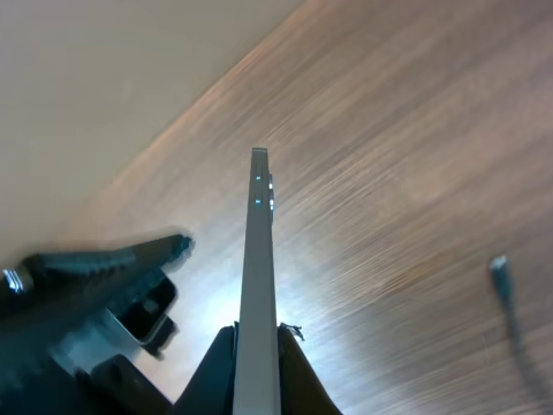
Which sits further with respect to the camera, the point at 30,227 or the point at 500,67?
the point at 30,227

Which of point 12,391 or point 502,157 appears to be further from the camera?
point 502,157

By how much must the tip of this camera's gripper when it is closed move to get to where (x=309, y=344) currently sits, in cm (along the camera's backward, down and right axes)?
(-32.4, 11.8, 4.1)

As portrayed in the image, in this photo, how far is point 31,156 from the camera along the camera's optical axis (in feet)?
1.785

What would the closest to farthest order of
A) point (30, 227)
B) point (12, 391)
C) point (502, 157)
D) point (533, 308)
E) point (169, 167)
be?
point (12, 391)
point (533, 308)
point (502, 157)
point (169, 167)
point (30, 227)

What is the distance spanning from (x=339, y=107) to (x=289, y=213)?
143 mm

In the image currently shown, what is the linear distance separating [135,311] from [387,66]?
0.387 m

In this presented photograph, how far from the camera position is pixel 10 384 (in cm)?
11.3

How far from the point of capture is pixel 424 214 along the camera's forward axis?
1.273ft

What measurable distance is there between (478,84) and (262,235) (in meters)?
0.370

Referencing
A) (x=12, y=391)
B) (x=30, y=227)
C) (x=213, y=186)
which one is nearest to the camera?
(x=12, y=391)

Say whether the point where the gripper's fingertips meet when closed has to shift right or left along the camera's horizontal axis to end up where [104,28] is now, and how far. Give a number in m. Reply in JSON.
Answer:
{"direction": "left", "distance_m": 0.200}

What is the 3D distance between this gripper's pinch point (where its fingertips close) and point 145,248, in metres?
0.053

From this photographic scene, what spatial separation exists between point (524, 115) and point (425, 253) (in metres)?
0.158

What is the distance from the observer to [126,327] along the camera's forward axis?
188mm

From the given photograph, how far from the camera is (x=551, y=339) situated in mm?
320

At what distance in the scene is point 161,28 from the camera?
46.4cm

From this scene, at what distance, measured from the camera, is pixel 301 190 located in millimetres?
463

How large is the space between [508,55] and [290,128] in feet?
0.798

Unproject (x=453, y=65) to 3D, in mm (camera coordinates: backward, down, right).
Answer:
(-404, -151, 187)

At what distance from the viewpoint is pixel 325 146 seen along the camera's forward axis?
1.507 feet

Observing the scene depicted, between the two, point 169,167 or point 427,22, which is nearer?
point 427,22

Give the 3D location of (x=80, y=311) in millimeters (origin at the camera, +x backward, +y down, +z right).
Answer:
(-106, 30, -57)

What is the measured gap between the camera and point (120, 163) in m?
0.638

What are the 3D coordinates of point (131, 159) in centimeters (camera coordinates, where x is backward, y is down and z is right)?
(-64.0, -8.4, -25.3)

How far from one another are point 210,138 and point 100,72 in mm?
171

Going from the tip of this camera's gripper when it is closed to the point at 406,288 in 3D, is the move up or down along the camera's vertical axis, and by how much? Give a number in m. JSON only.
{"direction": "down", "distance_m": 0.047}
